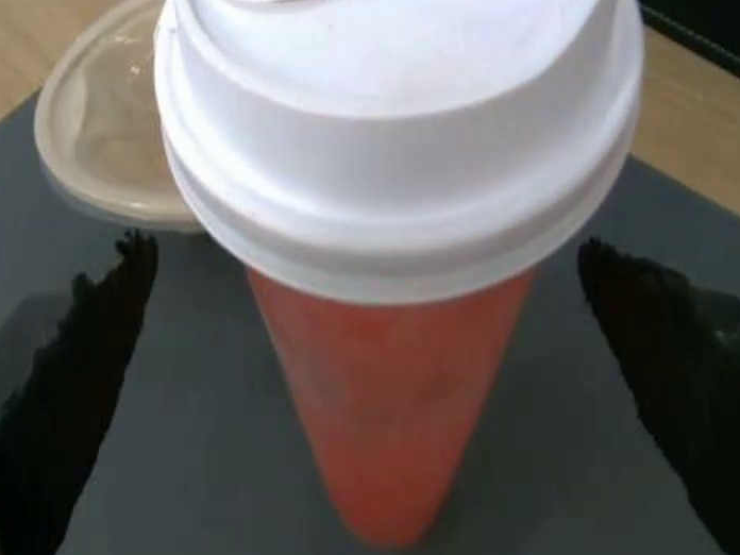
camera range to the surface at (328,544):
0.21 m
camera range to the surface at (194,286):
0.27 m
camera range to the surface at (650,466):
0.22 m
